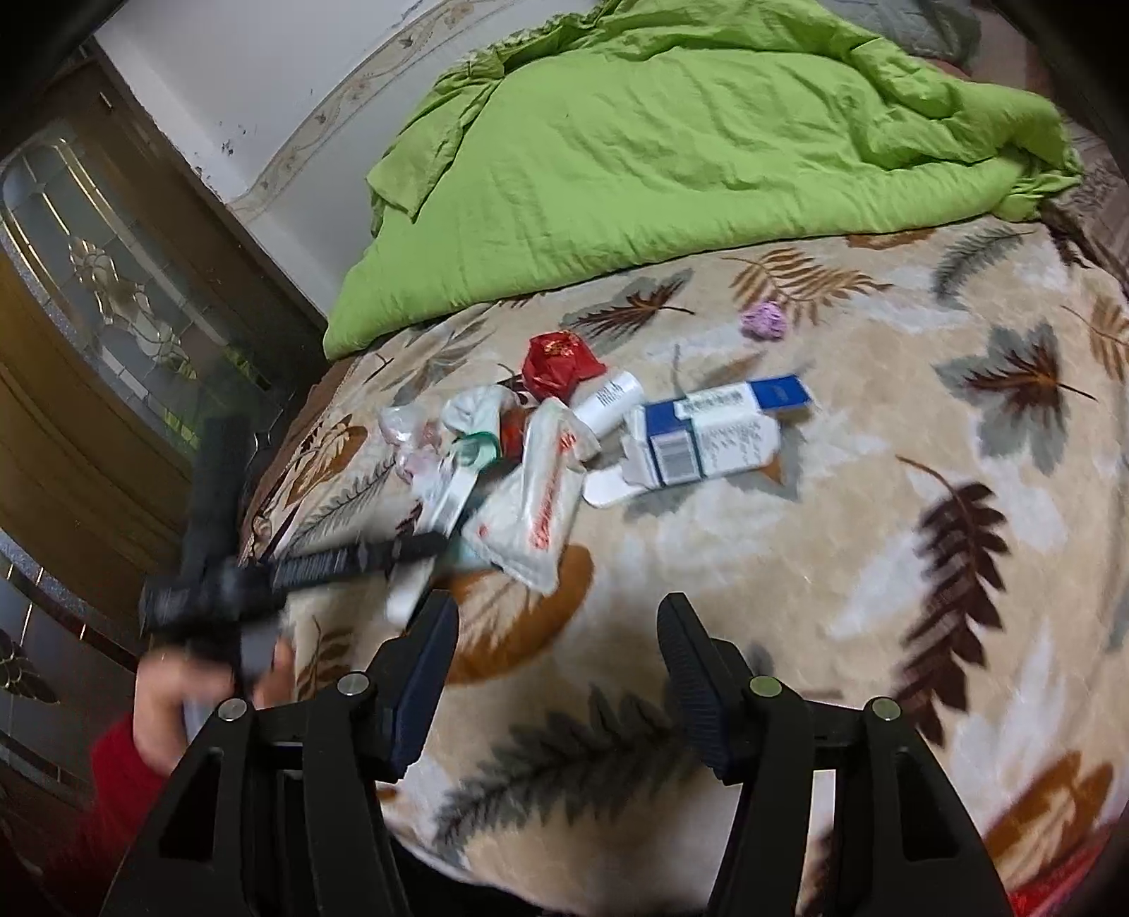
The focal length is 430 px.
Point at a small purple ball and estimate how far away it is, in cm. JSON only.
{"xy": [762, 319], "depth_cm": 28.1}
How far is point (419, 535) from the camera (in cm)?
23.7
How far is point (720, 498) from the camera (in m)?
0.237
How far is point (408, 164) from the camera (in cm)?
53.5
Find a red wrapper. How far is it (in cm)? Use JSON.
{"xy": [558, 361], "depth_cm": 34.9}
